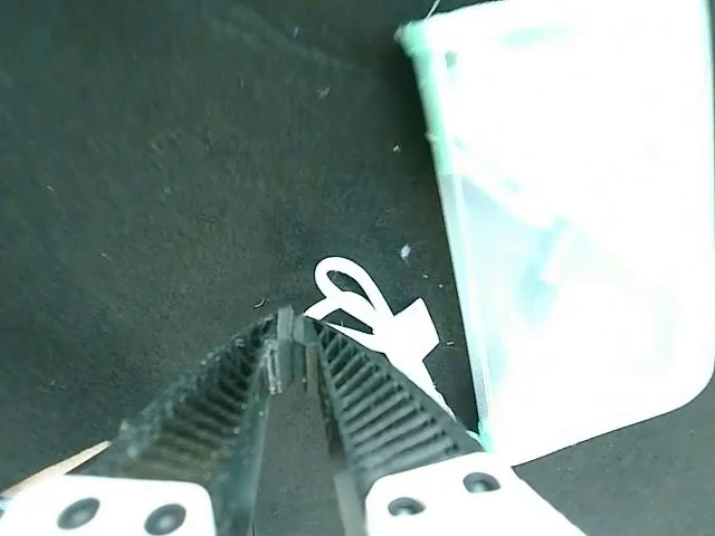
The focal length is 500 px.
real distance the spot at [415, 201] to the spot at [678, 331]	14.7 centimetres
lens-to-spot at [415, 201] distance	21.4 centimetres
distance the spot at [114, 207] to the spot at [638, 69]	21.9 centimetres
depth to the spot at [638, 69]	21.0 centimetres
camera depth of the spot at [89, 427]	22.3 centimetres
